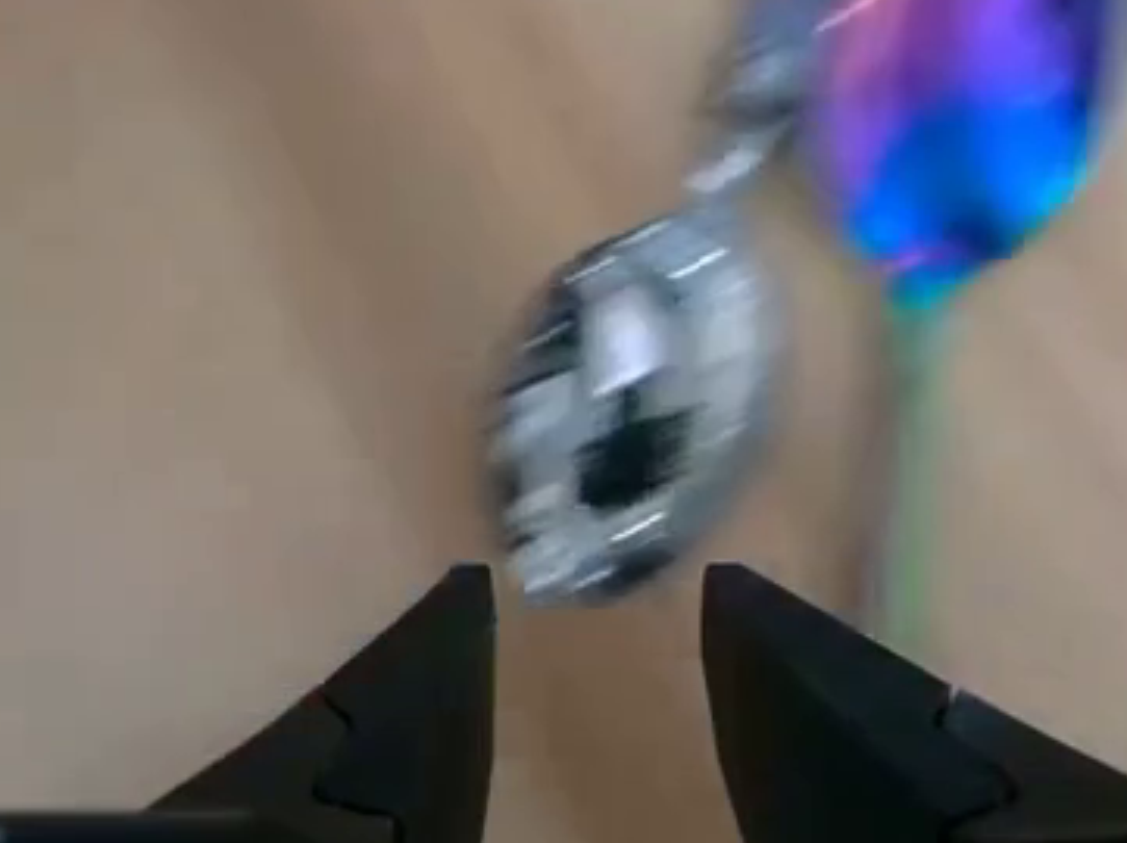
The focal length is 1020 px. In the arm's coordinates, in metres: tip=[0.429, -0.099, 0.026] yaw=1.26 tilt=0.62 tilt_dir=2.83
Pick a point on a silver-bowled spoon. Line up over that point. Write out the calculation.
Silver-bowled spoon: pixel (625, 444)
Where the gripper would land: (597, 622)
Offset right in the picture ≈ 0.005 m
Offset up in the picture ≈ 0.025 m
Picture right, in the arm's axes = (cos(yaw), sin(yaw)) = (cos(1.26), sin(1.26)) = (0.306, 0.952)
Picture up, in the arm's axes = (-sin(yaw), cos(yaw)) = (-0.952, 0.306)
Move = offset right × picture right + offset up × picture up = 0.005 × (0.306, 0.952) + 0.025 × (-0.952, 0.306) = (-0.022, 0.012) m
Target = tip + move = (0.429, -0.099) + (-0.022, 0.012) = (0.407, -0.087) m
Length of the move = √((-0.022)² + 0.012²) = 0.025 m
Already lined up (within 0.02 m)? 0.025 ≥ 0.02, so no
